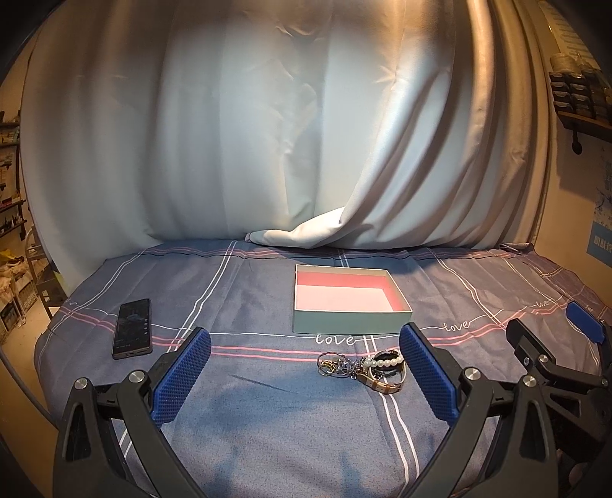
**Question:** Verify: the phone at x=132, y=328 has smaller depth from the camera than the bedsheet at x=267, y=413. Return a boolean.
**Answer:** False

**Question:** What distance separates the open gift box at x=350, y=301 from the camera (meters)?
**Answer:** That's 0.468 meters.

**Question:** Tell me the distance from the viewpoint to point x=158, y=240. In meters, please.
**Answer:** Close to 0.668 meters.

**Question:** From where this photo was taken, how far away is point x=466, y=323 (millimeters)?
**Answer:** 390 millimeters.

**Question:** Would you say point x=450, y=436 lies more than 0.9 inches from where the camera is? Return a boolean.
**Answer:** True

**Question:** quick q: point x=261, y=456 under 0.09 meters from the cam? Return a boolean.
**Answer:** False

